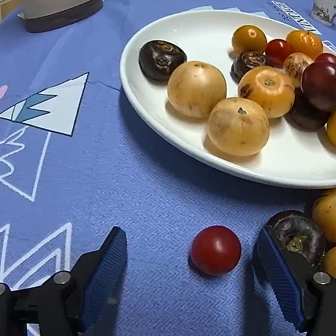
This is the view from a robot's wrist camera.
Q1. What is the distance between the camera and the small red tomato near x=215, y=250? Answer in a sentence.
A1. The range from the camera to the small red tomato near x=215, y=250 is 11.5 centimeters.

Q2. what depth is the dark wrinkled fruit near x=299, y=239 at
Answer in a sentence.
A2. Measured from the camera, the dark wrinkled fruit near x=299, y=239 is 12.2 centimeters away.

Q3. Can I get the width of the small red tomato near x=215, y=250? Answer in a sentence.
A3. The true width of the small red tomato near x=215, y=250 is 2.7 centimeters.

